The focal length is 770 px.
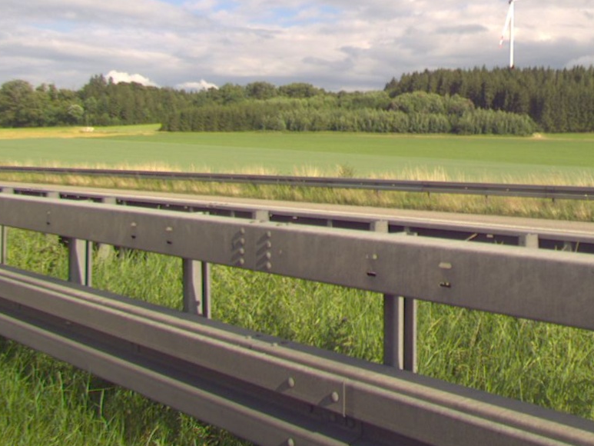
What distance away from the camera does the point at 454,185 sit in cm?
1989

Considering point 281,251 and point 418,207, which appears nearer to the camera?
point 281,251

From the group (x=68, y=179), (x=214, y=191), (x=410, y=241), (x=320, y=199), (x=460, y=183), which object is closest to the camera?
(x=410, y=241)

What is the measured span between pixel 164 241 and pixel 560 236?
724 centimetres

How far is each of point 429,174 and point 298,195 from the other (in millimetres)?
4667

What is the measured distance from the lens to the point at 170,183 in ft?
101

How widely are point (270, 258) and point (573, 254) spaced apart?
4648 millimetres

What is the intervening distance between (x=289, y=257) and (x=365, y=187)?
35.4ft

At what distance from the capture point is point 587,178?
17464 millimetres

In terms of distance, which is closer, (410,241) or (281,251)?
(281,251)

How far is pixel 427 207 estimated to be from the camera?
2027cm

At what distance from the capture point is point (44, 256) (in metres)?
8.44

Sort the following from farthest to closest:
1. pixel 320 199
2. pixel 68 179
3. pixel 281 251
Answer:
pixel 68 179 > pixel 320 199 > pixel 281 251

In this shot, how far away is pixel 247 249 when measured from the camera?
13151 mm

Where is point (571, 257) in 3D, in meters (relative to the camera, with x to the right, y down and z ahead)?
(3.99, 0.53, 10.87)

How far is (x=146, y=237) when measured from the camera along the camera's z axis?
1511cm

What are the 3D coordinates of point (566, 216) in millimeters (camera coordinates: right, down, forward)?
(6158, -95, 16969)

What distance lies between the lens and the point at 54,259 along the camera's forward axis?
922 cm

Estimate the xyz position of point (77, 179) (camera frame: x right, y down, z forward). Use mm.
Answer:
(-9731, -2052, 37058)

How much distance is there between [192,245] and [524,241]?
5.75 metres

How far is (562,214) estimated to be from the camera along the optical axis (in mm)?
17139

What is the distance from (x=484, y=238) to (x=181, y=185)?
19.3m

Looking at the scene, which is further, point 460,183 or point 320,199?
point 320,199
